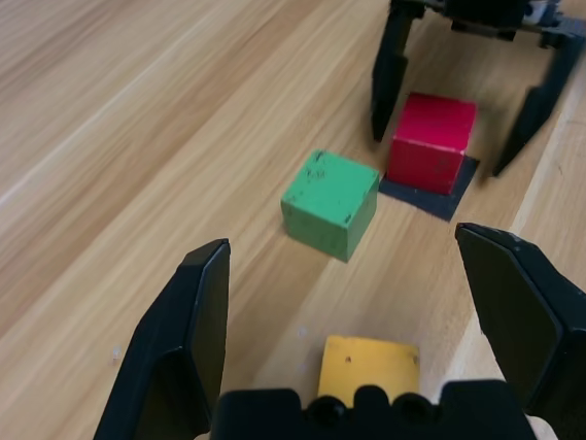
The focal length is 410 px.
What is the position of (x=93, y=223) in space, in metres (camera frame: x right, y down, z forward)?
(-0.130, 0.002, 0.264)

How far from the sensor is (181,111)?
31.3 centimetres

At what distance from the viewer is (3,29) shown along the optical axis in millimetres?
389

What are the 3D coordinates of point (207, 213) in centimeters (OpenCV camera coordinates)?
(-5.5, -0.4, 26.0)

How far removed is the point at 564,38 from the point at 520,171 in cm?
8.0

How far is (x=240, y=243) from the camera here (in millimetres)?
246

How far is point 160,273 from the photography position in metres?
0.240

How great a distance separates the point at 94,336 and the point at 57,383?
0.093ft

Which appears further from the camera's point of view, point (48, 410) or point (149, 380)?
point (48, 410)

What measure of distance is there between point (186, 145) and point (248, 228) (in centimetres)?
8.7

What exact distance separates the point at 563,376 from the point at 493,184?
0.198 m

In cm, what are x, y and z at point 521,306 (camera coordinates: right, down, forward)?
(5.0, 1.9, 8.7)

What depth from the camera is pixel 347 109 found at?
30.1cm

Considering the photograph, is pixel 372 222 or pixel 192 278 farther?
pixel 372 222

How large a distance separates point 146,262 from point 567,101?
0.305 m

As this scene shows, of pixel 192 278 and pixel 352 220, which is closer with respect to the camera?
pixel 192 278

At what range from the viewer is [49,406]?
20.4 centimetres

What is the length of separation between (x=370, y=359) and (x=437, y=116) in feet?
0.476

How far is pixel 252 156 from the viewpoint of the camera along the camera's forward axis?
11.18 inches

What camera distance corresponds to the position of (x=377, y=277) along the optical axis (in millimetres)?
226

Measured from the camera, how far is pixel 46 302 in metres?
0.236

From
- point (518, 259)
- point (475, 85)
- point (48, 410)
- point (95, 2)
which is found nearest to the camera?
point (518, 259)

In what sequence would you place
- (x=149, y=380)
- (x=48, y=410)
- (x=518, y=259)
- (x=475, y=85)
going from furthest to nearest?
(x=475, y=85)
(x=48, y=410)
(x=518, y=259)
(x=149, y=380)
